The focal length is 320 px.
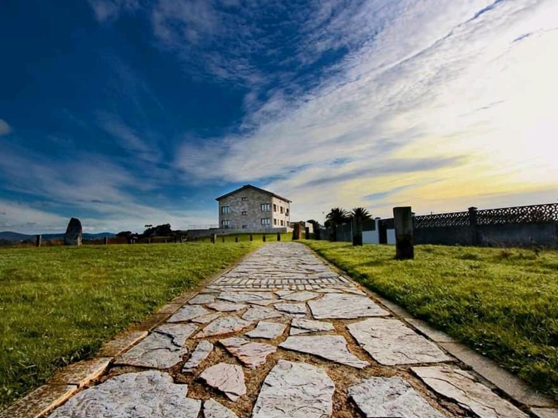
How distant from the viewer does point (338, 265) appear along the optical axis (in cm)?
859

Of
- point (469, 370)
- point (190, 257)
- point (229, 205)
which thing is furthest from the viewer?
point (229, 205)

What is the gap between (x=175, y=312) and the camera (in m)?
4.04

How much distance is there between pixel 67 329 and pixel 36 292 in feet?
7.74

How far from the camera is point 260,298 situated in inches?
188

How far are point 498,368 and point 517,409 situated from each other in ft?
1.81

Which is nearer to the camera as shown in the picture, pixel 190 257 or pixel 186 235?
pixel 190 257

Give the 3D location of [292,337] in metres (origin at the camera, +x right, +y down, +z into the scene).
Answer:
(0.12, 1.23, 3.07)

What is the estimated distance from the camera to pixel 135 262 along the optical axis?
900cm

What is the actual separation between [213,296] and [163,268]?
315 cm

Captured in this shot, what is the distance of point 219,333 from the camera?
3.17 metres

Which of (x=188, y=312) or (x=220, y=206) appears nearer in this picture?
(x=188, y=312)

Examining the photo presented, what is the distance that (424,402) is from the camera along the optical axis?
1941 mm

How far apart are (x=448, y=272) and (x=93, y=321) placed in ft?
18.5

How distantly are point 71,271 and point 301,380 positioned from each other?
7.05m

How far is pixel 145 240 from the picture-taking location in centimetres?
3178

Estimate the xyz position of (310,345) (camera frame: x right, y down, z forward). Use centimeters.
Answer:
(27, 121, 286)

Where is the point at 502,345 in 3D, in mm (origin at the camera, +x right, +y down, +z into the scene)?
(1765, 1091, 2692)

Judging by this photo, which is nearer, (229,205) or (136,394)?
(136,394)

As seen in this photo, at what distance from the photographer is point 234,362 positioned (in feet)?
8.15

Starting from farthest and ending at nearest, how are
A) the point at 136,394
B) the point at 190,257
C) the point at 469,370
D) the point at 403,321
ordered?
1. the point at 190,257
2. the point at 403,321
3. the point at 469,370
4. the point at 136,394

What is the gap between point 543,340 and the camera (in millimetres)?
2708

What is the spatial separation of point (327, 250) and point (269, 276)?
6.59 m
